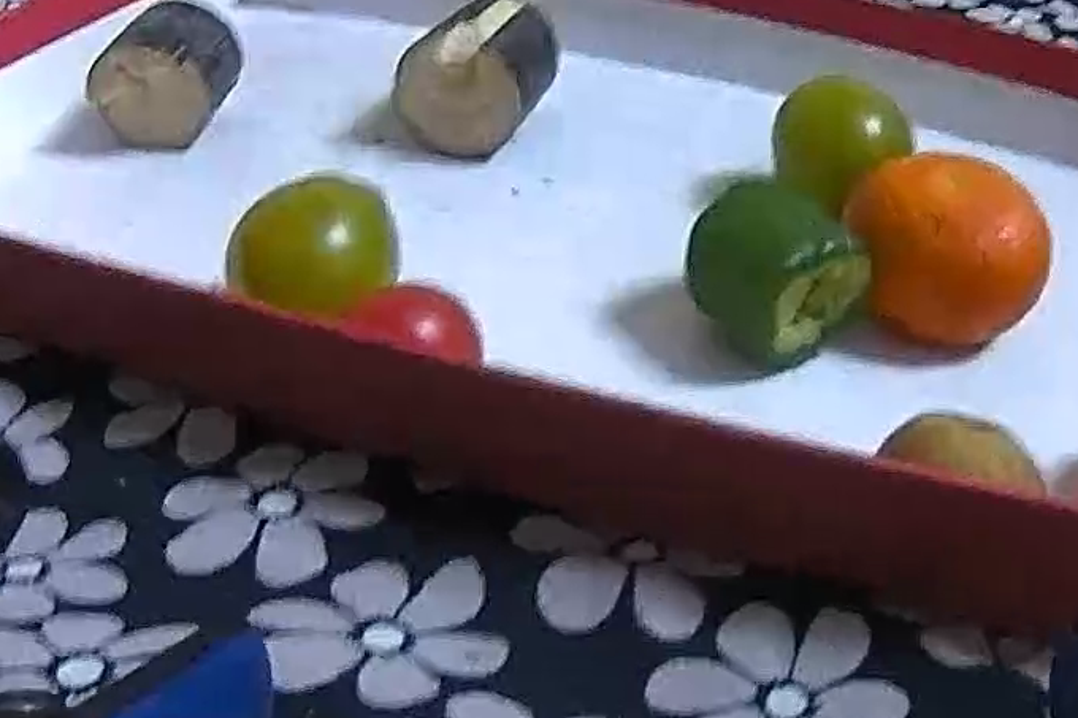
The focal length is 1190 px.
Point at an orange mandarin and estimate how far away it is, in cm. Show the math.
Pixel: (950, 246)
Edges: (929, 152), (977, 347)
Apparent span = √((977 - 929)² + (347 - 152)²) = 201 px
Actual span ≈ 4.2 cm
Depth = focal length · actual span / apparent span = 1190 · 4.2 / 201 = 24.9 cm
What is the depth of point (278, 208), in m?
0.217
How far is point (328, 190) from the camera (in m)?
0.220
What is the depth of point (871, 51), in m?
0.331
